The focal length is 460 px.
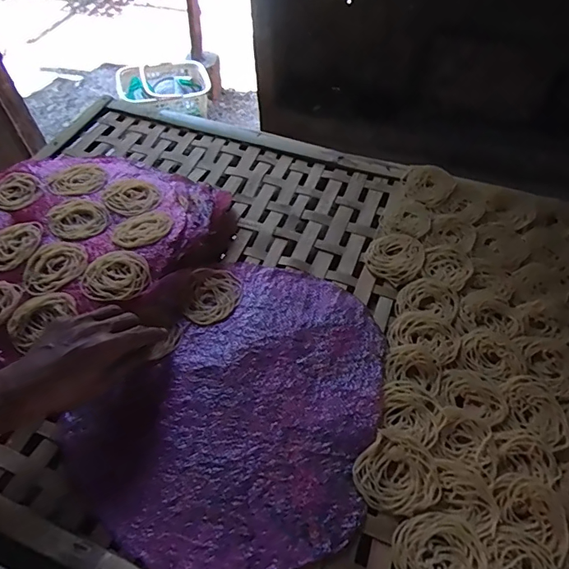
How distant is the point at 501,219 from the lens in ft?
1.988

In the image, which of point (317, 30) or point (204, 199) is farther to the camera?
point (317, 30)

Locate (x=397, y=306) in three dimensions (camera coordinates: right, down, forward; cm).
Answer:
(13.5, 2.6, 54.8)

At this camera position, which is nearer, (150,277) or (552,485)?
(552,485)

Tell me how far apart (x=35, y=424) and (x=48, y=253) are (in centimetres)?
19.6

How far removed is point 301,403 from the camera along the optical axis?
47.6cm

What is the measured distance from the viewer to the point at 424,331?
0.521 metres

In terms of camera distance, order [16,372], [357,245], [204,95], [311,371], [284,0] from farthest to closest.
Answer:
[204,95]
[284,0]
[357,245]
[311,371]
[16,372]

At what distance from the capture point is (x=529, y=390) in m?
0.473

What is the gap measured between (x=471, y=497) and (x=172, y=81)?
2106 mm

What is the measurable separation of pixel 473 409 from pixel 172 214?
415 millimetres

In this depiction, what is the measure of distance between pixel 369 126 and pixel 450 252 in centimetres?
54.4

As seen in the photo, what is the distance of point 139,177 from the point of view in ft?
2.120

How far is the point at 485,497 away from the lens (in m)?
0.415

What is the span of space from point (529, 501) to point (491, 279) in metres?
0.251

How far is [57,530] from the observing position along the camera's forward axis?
396mm

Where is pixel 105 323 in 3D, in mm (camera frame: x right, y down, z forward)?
(-171, 37, 439)

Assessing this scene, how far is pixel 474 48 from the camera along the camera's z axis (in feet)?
2.929

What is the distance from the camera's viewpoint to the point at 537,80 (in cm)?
88.9

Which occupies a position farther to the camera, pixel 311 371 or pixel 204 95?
pixel 204 95

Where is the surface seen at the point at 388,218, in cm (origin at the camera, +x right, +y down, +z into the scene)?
(14.1, -9.0, 62.2)

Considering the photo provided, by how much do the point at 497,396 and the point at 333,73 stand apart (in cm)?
74.5

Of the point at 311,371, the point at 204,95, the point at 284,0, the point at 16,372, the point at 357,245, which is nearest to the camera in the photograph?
the point at 16,372
